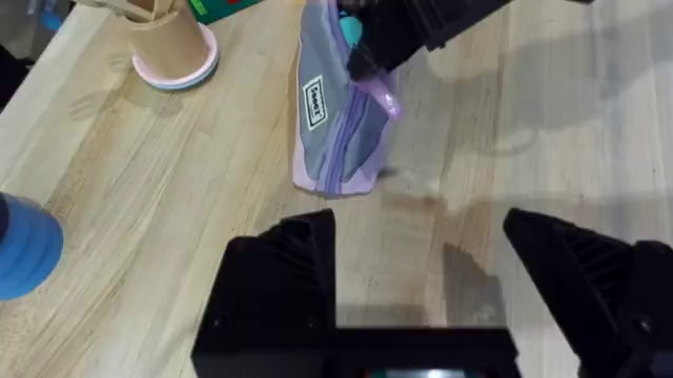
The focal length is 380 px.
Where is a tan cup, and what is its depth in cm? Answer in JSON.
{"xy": [166, 38], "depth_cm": 31.7}
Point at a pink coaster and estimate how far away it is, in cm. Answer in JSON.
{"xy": [160, 82], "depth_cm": 35.1}
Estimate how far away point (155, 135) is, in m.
0.348
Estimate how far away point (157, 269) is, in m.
0.301
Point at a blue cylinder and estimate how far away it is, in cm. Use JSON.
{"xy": [32, 234], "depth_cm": 27.7}
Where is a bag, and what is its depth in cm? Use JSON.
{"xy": [342, 119], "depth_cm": 26.0}
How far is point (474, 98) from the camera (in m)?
0.366
